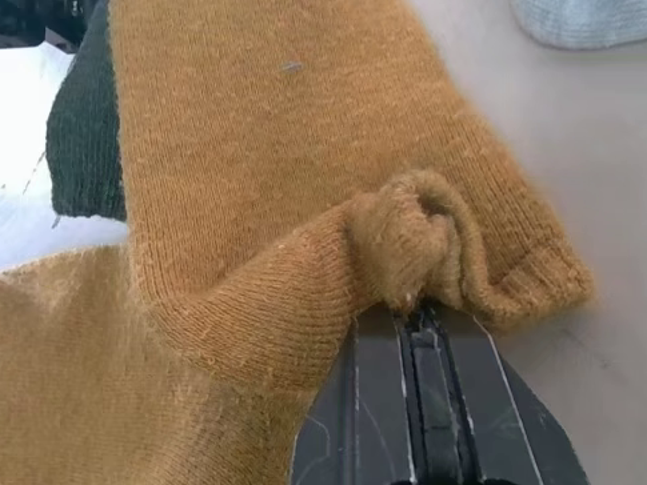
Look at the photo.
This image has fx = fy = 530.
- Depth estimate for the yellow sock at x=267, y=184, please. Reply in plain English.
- The picture puts the yellow sock at x=267, y=184 at a depth of 11.2 cm.
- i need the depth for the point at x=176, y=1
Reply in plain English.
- The estimated depth of the point at x=176, y=1 from the camera is 12.8 cm.
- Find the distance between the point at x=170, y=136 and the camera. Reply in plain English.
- Looking through the camera, the point at x=170, y=136 is about 11.6 cm away.
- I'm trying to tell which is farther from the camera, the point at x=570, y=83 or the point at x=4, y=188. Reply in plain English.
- Checking the point at x=570, y=83 against the point at x=4, y=188, the farther from the camera turns out to be the point at x=4, y=188.
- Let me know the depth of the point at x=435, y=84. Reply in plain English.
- The point at x=435, y=84 lies at roughly 11.2 cm from the camera.
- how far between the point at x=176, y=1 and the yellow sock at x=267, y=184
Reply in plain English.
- The distance of the point at x=176, y=1 from the yellow sock at x=267, y=184 is about 5.2 cm.
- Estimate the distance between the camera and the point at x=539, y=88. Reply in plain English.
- The point at x=539, y=88 has a depth from the camera of 12.2 cm.
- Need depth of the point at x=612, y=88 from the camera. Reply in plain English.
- Measured from the camera, the point at x=612, y=88 is 11.2 cm away.
